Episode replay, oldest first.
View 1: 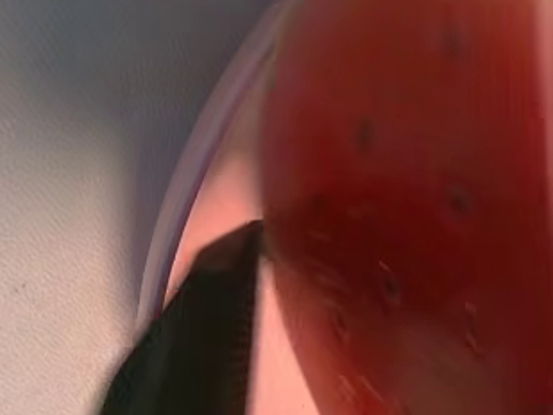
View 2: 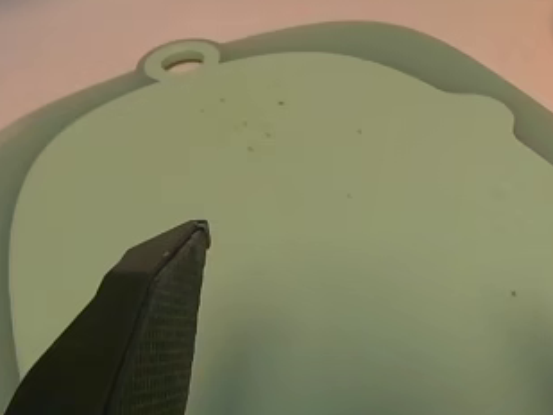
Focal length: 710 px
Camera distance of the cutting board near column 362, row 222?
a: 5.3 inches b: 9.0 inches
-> b: 9.0 inches
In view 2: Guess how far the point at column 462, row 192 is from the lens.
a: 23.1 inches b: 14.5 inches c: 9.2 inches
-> c: 9.2 inches
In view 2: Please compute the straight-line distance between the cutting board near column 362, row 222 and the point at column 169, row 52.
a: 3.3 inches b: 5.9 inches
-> b: 5.9 inches
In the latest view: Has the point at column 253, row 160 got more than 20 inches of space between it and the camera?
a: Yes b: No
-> b: No
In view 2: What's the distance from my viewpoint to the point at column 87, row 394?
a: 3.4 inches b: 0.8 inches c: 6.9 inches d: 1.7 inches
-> a: 3.4 inches
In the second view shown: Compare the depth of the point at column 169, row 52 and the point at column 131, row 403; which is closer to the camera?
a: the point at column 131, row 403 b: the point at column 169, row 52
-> a: the point at column 131, row 403
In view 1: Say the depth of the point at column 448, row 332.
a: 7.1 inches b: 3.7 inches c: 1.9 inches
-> b: 3.7 inches
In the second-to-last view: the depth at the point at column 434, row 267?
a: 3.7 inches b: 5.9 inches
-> a: 3.7 inches
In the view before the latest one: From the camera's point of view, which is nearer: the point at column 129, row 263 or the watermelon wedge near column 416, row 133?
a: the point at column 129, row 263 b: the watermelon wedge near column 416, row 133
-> b: the watermelon wedge near column 416, row 133
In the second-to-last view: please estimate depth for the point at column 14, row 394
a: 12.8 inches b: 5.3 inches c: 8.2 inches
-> b: 5.3 inches
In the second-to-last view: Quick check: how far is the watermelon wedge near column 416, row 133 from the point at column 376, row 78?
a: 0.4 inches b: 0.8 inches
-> a: 0.4 inches
